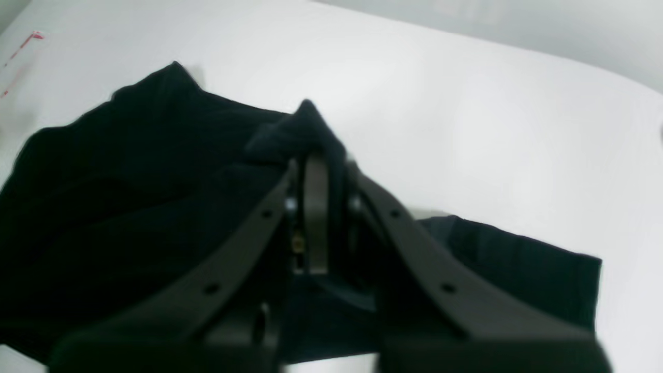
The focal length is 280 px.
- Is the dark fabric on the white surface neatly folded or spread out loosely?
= It is spread out loosely, with some creases.
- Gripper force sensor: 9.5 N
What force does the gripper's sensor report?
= 9.5 N
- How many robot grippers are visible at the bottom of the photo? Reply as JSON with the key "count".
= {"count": 1}
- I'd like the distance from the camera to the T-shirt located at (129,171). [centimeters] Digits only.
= 29
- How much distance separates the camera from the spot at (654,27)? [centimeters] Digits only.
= 34
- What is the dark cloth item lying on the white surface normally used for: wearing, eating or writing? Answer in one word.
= Wearing
